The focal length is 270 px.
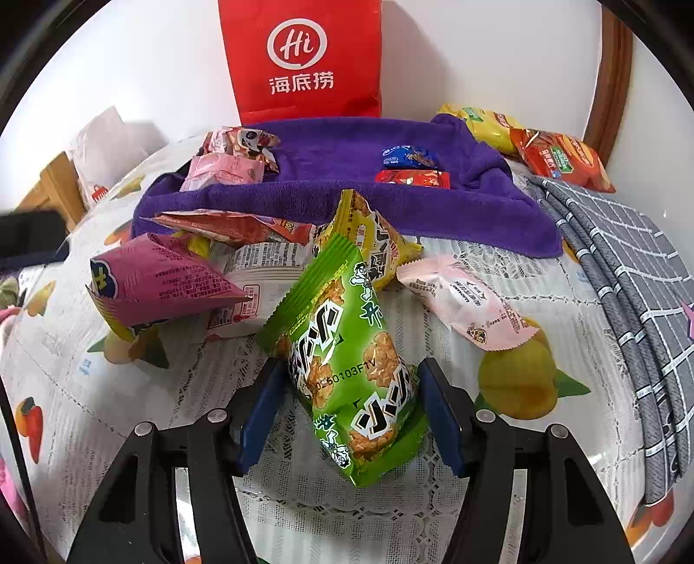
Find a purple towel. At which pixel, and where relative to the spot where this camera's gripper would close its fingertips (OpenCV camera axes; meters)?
(433, 217), offset (0.054, -0.090, 0.042)

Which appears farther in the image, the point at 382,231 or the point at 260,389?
the point at 382,231

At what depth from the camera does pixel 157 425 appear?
9.7 centimetres

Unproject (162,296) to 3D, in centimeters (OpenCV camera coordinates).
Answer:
(-8.5, 0.0, 9.8)

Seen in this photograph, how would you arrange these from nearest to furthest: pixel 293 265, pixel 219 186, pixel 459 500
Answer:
1. pixel 459 500
2. pixel 293 265
3. pixel 219 186

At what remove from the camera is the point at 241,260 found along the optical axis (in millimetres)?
150

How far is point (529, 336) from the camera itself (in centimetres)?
11.8

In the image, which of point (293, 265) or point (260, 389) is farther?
point (293, 265)

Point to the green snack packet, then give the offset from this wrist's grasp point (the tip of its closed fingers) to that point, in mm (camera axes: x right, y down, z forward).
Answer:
(347,369), offset (-3, -13, -44)

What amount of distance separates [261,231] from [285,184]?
3.9 centimetres

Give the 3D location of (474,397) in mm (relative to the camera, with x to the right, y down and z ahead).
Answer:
(57, 48, 111)

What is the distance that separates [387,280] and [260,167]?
0.182 metres

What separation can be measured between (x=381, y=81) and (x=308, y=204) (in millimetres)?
378

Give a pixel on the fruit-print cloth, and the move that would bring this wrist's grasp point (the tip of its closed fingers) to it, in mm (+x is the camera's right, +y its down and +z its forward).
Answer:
(433,499), offset (31, 45, -49)

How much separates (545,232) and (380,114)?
30.0 cm

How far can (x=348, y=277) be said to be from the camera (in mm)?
93

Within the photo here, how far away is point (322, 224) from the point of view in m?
0.182

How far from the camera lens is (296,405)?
10.9cm

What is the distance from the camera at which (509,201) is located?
0.510ft

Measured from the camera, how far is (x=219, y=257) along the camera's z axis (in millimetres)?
157

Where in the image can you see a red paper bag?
(299, 61)
